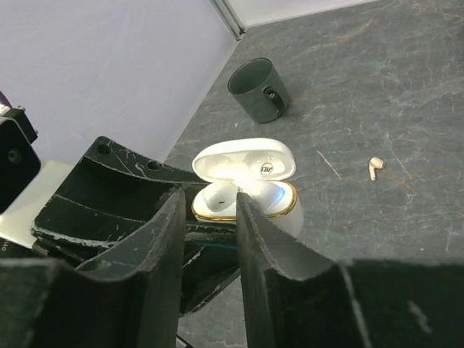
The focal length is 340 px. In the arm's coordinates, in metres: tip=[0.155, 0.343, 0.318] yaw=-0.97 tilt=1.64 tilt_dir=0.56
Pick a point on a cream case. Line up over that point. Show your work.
Cream case: pixel (252, 166)
Spot straight below the gripper: (228, 216)
Error right in the image ≈ 0.017 m
Error up in the image ≈ 0.021 m
Image right, in the arm's axes = (cos(yaw), sin(yaw)) = (cos(-0.97), sin(-0.97)) = (0.565, -0.825)
Image up, in the arm's axes = (-sin(yaw), cos(yaw)) = (0.825, 0.565)
Move = error right * image right + error up * image up = 0.017 * (0.565, -0.825) + 0.021 * (0.825, 0.565) = (0.027, -0.002) m
New position = tip + move = (0.155, 0.343) + (0.027, -0.002) = (0.182, 0.341) m
Length of the move = sqrt(0.027^2 + (-0.002)^2) = 0.027 m
Lined up before moving (within 0.02 m)? 0.027 >= 0.02, so no
